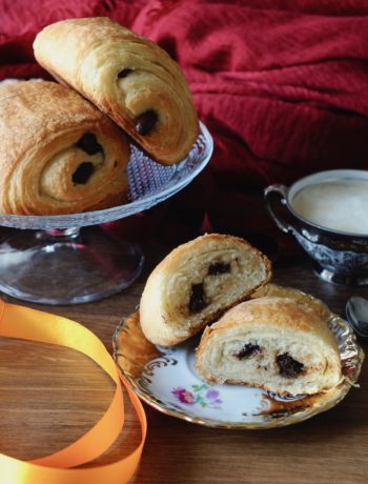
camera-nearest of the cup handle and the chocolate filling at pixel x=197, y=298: the chocolate filling
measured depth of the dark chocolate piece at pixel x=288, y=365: 0.570 meters
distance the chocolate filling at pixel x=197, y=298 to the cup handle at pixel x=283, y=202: 0.120 meters
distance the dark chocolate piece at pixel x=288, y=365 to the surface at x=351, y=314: 0.085 meters
